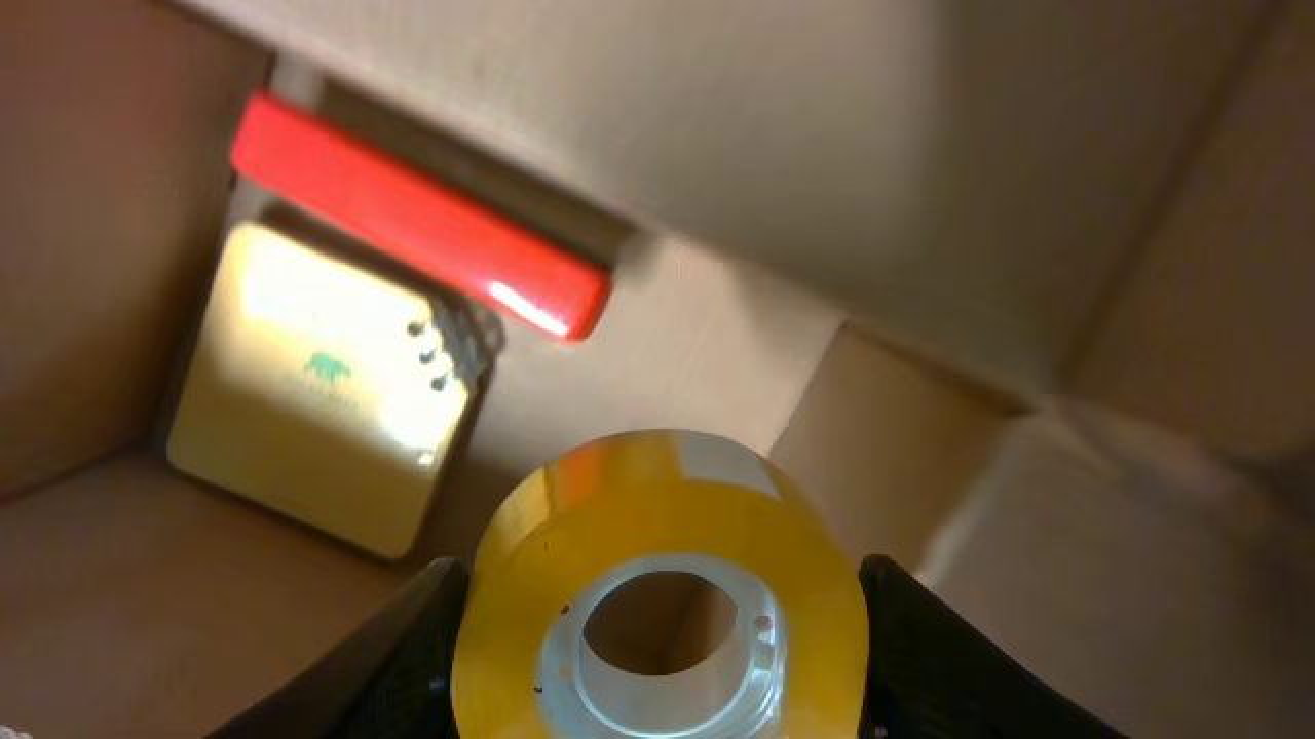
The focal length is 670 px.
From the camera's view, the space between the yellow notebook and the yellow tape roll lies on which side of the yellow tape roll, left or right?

left

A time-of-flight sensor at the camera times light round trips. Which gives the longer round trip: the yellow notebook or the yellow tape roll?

the yellow notebook

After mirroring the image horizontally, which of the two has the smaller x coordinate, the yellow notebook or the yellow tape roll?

the yellow tape roll

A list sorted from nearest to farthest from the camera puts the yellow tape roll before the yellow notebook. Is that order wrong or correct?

correct

